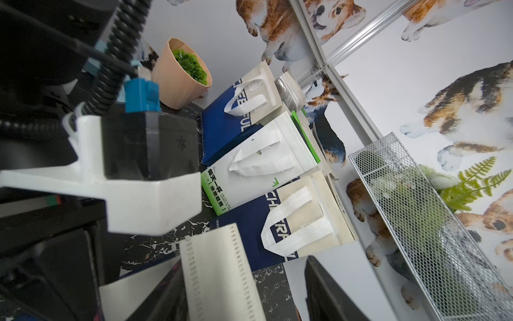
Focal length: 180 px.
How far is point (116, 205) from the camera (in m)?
0.07
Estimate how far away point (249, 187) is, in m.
0.40
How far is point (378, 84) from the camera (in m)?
0.59
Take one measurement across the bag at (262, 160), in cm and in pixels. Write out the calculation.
Actual span ≈ 26.0 cm
Edge pixels: (206, 193), (303, 137)
Span in pixels = sqrt((303 - 206)^2 + (193 - 137)^2) = 112 px
